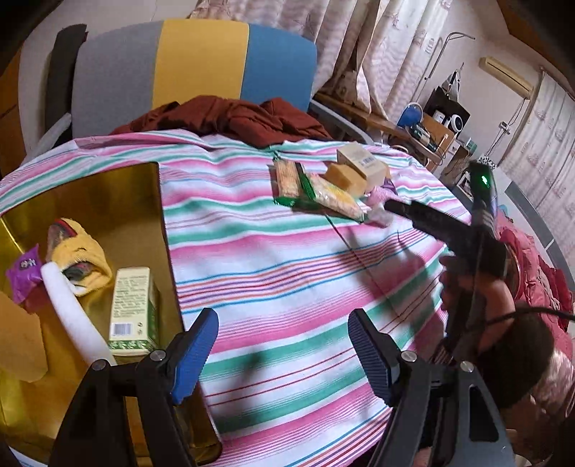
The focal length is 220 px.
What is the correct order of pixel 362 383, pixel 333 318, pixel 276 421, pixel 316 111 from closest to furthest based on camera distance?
pixel 276 421
pixel 362 383
pixel 333 318
pixel 316 111

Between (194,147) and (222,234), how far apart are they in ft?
0.70

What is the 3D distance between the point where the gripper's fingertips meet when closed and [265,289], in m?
0.07

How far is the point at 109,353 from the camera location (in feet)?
0.29

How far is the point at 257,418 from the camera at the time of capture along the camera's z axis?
0.13m

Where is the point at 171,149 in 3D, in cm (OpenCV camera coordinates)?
(-18.8, -17.2, 31.2)

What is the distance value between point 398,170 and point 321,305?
54.7 centimetres

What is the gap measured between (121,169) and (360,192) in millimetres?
358

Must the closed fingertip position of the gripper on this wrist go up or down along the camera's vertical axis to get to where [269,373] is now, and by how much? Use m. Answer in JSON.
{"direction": "down", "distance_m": 0.061}

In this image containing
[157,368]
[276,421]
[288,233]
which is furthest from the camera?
[288,233]

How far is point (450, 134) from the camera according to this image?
1.50 metres

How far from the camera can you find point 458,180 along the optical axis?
2.03 metres

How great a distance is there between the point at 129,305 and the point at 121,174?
0.16 m

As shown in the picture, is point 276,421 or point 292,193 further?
point 292,193

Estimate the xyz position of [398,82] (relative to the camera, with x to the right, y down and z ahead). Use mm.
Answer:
(862, -1259, 1113)

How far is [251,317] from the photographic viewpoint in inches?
7.12

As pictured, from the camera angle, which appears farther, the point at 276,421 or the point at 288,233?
the point at 288,233

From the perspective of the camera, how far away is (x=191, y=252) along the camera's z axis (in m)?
0.20

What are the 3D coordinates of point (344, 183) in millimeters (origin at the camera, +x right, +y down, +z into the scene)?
(101, -111, 338)

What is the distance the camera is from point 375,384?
2.88 inches

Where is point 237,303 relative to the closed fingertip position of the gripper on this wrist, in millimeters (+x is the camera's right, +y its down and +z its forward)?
(-39, 10, 56)

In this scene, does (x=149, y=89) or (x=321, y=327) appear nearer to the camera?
(x=321, y=327)

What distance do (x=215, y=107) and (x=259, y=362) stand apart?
435 millimetres

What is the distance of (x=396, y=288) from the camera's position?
25.0 cm

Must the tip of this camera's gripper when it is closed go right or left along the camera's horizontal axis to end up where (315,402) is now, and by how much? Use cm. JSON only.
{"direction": "right", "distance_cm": 2.7}

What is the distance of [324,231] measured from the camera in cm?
27.6

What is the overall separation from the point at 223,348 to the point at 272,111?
2.306 feet
